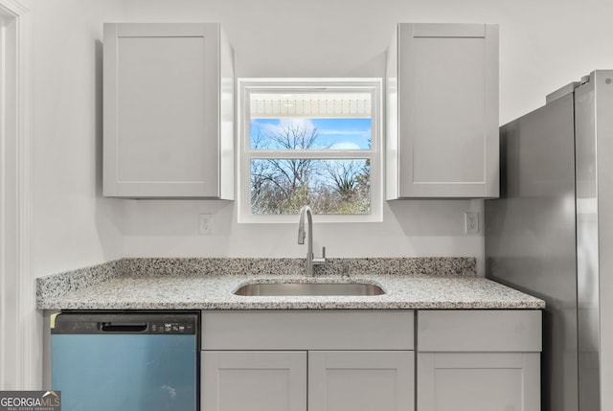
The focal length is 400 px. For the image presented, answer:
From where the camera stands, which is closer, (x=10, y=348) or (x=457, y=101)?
(x=10, y=348)

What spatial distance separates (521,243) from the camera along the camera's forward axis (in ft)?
5.93

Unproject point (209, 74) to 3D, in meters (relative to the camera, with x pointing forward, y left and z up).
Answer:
(1.91, 0.46, 0.63)

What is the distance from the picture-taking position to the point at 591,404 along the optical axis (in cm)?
139

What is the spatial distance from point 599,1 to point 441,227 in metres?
1.56

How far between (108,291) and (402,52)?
175cm

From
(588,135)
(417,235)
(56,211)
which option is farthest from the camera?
(417,235)

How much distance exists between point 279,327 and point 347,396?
383mm

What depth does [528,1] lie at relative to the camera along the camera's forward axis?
2.26 meters

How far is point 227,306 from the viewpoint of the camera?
1.58 metres

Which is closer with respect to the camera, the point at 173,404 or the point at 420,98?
the point at 173,404

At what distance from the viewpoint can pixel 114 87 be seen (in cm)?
190

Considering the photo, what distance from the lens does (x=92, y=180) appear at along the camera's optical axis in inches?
76.2

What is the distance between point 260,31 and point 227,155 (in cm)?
77

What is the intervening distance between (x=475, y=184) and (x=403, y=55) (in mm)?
712

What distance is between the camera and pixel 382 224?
226cm

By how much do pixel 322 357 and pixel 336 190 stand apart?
3.46 feet

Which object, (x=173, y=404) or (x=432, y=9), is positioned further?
(x=432, y=9)

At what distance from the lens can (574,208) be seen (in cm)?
144

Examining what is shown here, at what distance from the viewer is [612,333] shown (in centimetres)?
134

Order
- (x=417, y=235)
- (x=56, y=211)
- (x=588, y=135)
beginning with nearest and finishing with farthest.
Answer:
(x=588, y=135) < (x=56, y=211) < (x=417, y=235)

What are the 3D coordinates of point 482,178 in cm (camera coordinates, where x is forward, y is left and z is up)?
(192, -85, 13)

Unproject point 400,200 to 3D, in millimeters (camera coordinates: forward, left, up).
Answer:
(2211, -522, 27)
